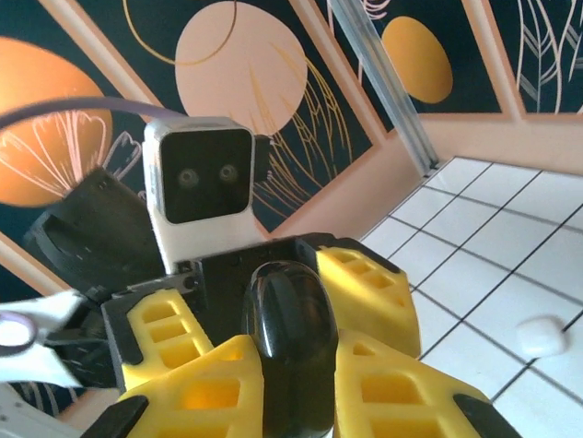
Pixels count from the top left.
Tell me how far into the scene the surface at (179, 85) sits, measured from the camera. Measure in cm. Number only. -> 65.5
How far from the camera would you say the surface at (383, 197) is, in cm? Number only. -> 86.5
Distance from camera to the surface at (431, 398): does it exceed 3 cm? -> Yep
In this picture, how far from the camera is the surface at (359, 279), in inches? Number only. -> 5.5
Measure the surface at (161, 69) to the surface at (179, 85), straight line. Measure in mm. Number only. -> 38
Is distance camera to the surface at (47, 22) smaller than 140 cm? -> Yep
